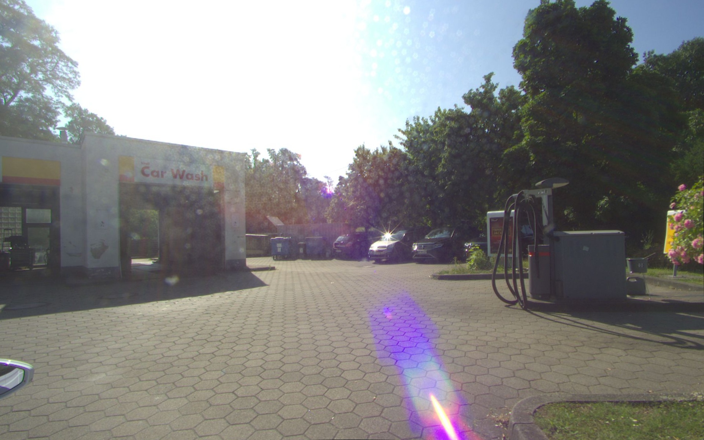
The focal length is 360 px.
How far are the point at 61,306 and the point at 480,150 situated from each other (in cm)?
1645

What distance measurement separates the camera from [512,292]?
22.6ft

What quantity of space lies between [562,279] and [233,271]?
10.8 metres

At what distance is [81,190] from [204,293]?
787cm

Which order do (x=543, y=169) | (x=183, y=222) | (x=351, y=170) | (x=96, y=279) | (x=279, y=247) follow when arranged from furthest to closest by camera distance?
(x=351, y=170)
(x=279, y=247)
(x=183, y=222)
(x=543, y=169)
(x=96, y=279)

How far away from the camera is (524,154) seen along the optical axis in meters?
14.9

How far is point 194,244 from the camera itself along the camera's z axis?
51.6ft

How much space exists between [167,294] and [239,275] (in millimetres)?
3489

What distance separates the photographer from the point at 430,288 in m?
8.63

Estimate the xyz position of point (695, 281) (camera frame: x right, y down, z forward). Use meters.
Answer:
(7.32, 1.12, 7.68)

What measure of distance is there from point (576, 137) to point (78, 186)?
59.2ft

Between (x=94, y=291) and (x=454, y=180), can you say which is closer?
(x=94, y=291)

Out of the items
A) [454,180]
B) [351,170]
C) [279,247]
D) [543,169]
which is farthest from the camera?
[351,170]

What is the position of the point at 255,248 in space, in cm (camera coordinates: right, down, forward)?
(-745, 159, 2749)

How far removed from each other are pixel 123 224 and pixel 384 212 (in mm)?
14417

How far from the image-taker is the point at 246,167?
14.7 metres

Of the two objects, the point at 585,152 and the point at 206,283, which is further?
the point at 585,152

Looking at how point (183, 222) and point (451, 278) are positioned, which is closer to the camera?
point (451, 278)

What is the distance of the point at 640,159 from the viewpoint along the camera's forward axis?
12.8 meters

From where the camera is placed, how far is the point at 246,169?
48.2ft

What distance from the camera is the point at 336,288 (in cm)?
886

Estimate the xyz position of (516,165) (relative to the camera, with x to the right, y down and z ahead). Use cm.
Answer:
(678, -245, 1489)

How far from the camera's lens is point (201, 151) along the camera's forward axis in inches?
533
